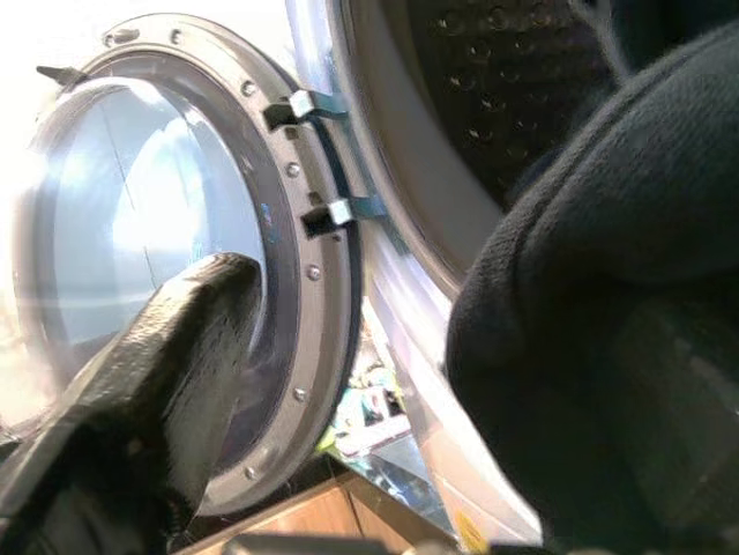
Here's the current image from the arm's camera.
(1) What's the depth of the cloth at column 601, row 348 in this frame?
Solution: 0.081 metres
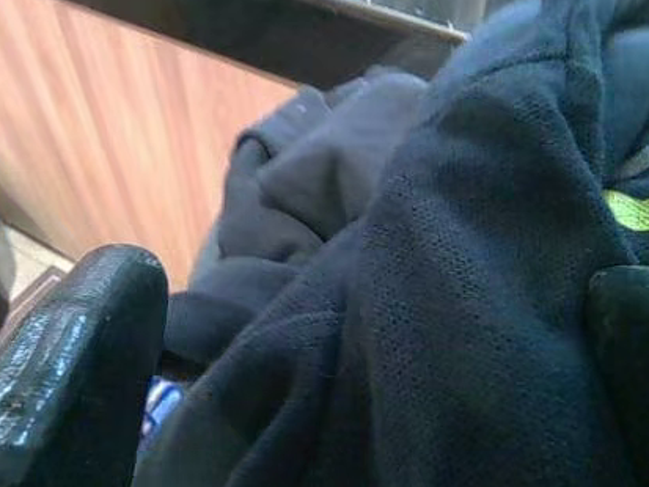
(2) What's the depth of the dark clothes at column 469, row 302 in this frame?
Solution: 0.093 metres
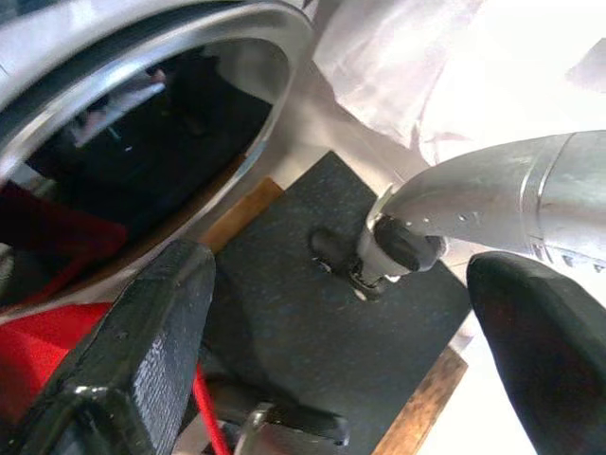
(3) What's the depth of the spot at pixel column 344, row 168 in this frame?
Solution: 0.863 metres
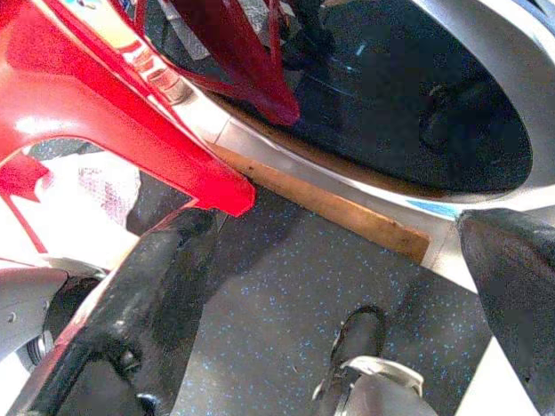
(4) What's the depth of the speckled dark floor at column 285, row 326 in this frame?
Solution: 0.612 metres
